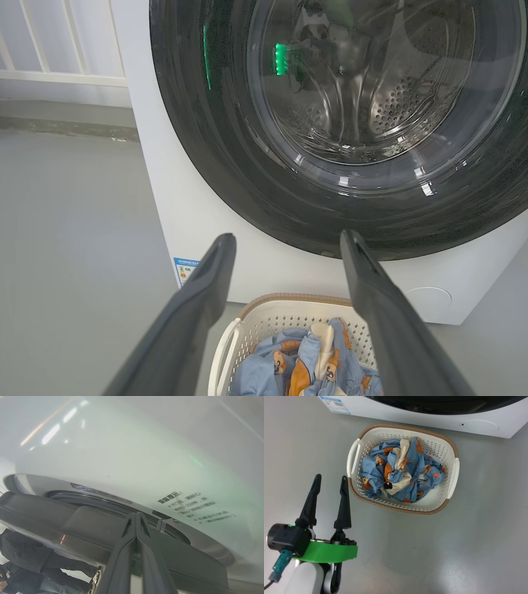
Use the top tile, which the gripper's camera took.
Let me check the distance from the machine at (176, 209) to the basket at (275, 316).
Somewhere around 229 millimetres.

please estimate depth for the machine at (176, 209)
Around 430 millimetres.

What distance is there between the white railing at (40, 76) and the spot at pixel (522, 104)?
About 1581 millimetres, straight-line.

How far is the basket at (275, 316) from me, looking through this camera?
Approximately 444 millimetres.

Please tell me the depth of the white railing at (40, 76) as seen from the camera.
Looks like 1190 millimetres.

Tell me how far into the scene the spot at pixel (431, 247) sits, measured from the camera.
That's 342 millimetres.

What's the z-distance of the spot at pixel (24, 285) from the camera?
616 millimetres or so.

